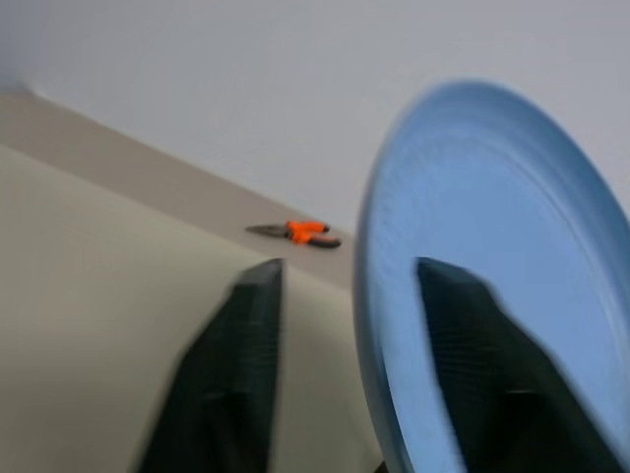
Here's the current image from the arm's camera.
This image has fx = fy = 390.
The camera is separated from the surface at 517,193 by 19.6 centimetres.
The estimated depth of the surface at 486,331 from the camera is 7.1 centimetres.
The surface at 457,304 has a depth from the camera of 7.9 centimetres.
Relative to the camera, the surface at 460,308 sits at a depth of 7.8 centimetres.
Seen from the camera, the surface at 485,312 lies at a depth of 7.5 centimetres.
